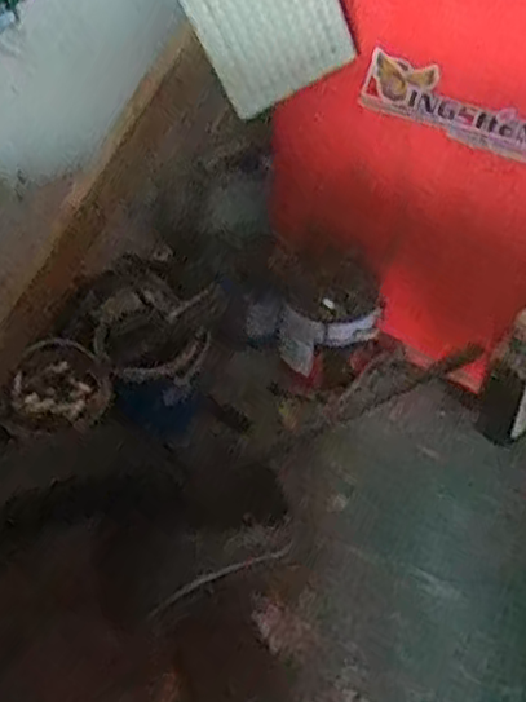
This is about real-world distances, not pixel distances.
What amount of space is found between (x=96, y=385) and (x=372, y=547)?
1.528 ft

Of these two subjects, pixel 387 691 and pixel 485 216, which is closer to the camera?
pixel 387 691

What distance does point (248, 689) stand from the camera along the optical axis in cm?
103.8

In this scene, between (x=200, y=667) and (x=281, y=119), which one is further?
(x=281, y=119)

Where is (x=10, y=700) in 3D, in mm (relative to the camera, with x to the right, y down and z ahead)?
(-274, 378, 918)

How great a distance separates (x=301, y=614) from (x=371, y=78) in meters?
0.763

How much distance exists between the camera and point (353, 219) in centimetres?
152.3

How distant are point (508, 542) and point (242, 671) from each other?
428 millimetres

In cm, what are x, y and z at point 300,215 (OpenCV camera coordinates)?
(7.0, -25.3, 151.7)

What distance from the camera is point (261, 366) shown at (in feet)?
4.816

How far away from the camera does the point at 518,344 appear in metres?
1.190

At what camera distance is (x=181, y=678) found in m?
1.019

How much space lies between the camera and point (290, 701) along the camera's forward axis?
1.041 metres

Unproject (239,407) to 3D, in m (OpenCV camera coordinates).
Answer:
(-0.037, 0.088, 1.307)

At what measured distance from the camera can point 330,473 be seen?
1.271m

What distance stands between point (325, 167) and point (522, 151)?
37.4cm

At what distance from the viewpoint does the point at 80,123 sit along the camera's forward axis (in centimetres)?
118.9

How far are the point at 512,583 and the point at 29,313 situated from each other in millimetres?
811

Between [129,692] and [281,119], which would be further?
[281,119]

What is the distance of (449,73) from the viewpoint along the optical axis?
4.382ft

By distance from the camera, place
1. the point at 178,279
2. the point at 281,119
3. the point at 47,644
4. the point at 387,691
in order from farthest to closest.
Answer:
the point at 178,279 → the point at 281,119 → the point at 387,691 → the point at 47,644

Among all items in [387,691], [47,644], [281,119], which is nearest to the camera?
[47,644]

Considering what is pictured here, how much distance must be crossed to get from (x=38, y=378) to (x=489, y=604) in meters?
0.698
